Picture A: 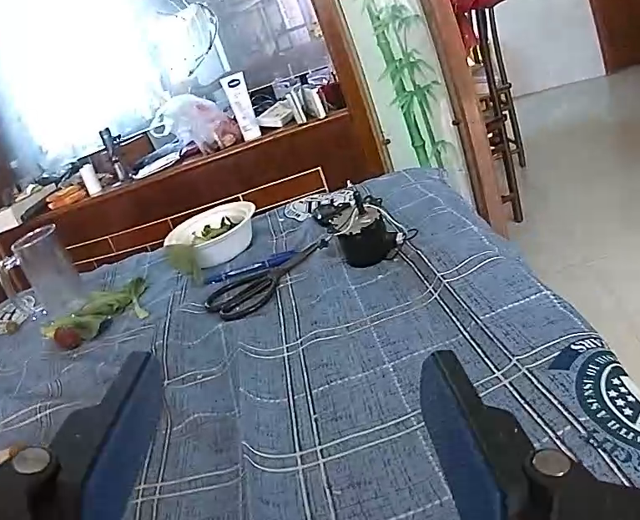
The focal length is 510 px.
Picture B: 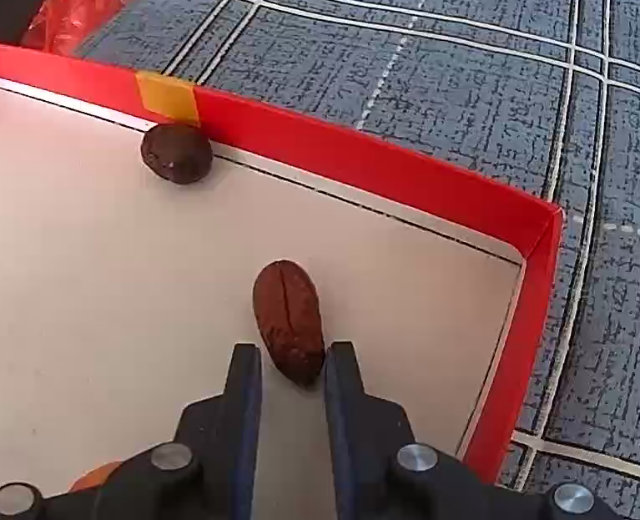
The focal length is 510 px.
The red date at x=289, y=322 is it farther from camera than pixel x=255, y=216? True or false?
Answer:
False.
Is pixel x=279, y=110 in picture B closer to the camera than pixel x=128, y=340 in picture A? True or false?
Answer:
True.
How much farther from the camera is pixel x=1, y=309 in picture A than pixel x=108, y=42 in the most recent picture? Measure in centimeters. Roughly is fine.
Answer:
68
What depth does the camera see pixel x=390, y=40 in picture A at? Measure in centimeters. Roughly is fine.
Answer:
119
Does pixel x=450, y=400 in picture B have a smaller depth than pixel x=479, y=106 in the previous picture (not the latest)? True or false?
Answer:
True.
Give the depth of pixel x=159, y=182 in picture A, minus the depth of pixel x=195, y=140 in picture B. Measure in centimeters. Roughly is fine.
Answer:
106
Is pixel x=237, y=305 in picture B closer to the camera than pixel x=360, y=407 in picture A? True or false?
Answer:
True.
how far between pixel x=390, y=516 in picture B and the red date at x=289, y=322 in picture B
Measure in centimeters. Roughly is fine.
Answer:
6
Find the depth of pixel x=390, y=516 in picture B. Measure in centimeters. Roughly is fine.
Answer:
7
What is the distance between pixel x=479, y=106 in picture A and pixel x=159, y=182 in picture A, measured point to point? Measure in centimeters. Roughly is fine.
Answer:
79
